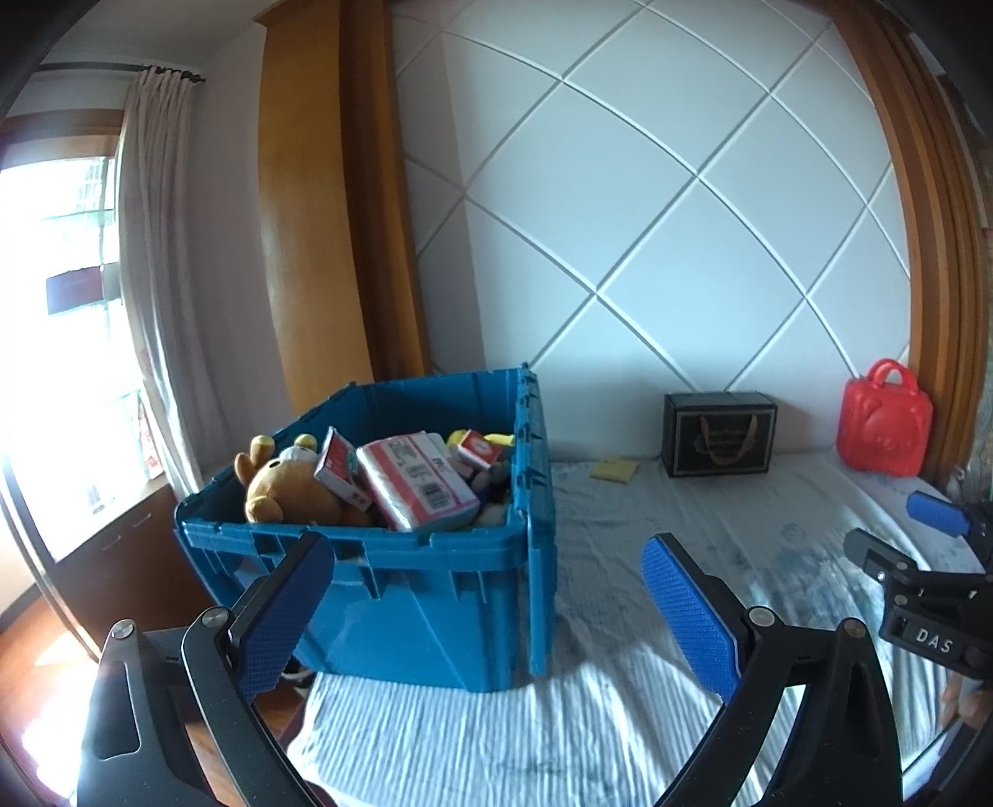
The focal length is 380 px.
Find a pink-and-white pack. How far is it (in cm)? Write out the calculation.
Pixel: (416, 482)
Endpoints: (377, 506), (451, 462)
Apparent size = sqrt((451 - 377)^2 + (506 - 462)^2) = 86 px
True size ≈ 9.3 cm
Distance = focal length * true size / apparent size = 380 * 9.3 / 86 = 41.1 cm
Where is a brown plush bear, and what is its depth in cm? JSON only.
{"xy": [292, 485], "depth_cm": 36.3}
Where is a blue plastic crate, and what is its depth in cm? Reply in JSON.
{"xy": [435, 596], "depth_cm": 32.3}
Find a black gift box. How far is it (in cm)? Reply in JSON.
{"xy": [720, 433], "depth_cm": 79.1}
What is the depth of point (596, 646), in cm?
46.5
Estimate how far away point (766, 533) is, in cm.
59.5
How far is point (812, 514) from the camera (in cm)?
59.9
